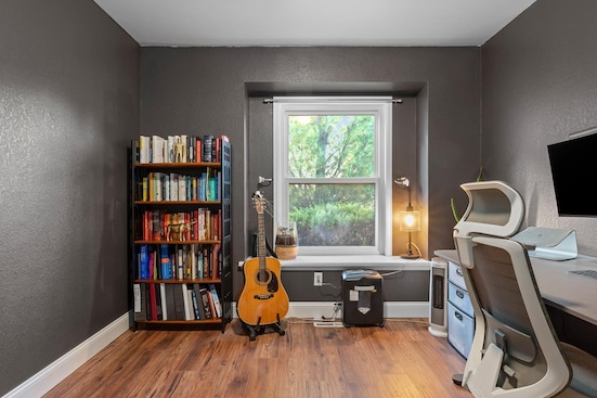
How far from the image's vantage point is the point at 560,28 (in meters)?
2.36

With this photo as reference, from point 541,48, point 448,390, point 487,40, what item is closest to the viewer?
point 448,390

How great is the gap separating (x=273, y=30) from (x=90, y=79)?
4.77 feet

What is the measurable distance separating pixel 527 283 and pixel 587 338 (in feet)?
4.81

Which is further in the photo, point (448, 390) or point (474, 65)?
point (474, 65)

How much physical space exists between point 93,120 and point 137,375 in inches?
69.5

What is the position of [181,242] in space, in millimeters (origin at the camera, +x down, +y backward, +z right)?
(348, -2949, -939)

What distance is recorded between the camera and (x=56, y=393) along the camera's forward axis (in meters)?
2.11

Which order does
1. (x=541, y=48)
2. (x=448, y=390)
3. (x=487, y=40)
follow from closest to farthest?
(x=448, y=390), (x=541, y=48), (x=487, y=40)

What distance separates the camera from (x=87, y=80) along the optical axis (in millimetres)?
2553

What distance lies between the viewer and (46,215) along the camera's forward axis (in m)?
2.13

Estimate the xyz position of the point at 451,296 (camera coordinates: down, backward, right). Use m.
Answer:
(0.75, -2.79, 1.17)

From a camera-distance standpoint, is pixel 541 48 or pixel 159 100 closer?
pixel 541 48

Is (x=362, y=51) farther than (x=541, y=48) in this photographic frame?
Yes

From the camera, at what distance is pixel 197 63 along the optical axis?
3.37m

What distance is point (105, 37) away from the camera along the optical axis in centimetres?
278

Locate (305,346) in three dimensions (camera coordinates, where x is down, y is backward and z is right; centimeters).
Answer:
(111, -275, 5)

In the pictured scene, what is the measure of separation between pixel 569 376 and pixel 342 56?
2940 millimetres

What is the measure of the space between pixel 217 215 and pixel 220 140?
2.06 feet

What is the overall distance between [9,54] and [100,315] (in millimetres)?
1786

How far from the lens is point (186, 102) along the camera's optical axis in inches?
133

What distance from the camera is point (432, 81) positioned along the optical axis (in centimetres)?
337

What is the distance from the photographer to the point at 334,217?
3734 mm
